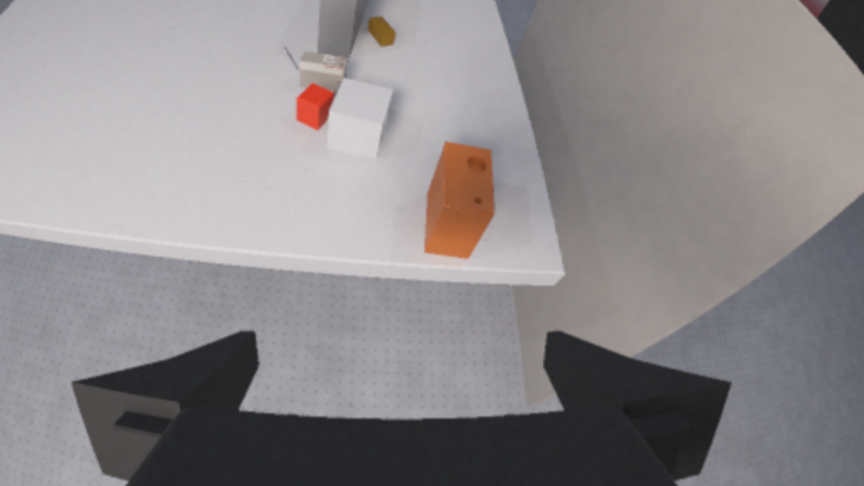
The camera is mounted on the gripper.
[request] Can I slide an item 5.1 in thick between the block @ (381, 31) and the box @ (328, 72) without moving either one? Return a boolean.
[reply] false
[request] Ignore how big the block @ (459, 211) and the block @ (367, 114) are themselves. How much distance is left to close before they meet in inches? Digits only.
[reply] 2.5
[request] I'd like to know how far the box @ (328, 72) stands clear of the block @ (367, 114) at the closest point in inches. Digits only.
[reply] 1.3
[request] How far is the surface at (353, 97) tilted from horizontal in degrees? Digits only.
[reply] 0
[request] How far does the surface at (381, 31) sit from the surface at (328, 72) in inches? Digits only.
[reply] 4.7
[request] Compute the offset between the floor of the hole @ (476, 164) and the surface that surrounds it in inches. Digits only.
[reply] 0.3
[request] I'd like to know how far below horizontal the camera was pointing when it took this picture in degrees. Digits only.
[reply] 57
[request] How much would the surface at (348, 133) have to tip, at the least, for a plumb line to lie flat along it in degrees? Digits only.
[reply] 0
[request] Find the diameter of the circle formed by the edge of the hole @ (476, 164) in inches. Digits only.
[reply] 0.7
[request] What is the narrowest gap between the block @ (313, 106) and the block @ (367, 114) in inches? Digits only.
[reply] 0.3
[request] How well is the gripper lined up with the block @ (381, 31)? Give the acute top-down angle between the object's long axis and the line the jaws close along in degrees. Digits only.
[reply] 61
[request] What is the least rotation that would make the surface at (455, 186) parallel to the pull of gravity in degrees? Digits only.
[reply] 90
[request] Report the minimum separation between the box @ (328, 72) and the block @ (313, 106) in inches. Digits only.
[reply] 1.0
